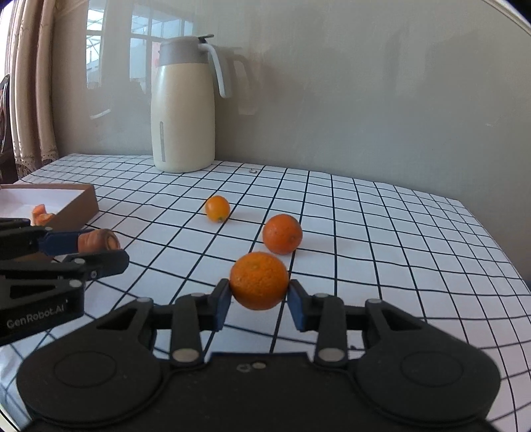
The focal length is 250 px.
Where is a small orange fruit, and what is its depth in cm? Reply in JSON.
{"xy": [282, 231], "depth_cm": 24.8}
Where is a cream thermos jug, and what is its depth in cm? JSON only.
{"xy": [183, 117], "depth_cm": 40.9}
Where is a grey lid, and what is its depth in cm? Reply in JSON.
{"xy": [179, 50], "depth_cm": 34.8}
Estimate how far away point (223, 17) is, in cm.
38.5
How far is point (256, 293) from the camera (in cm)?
13.0
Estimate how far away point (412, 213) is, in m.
0.376
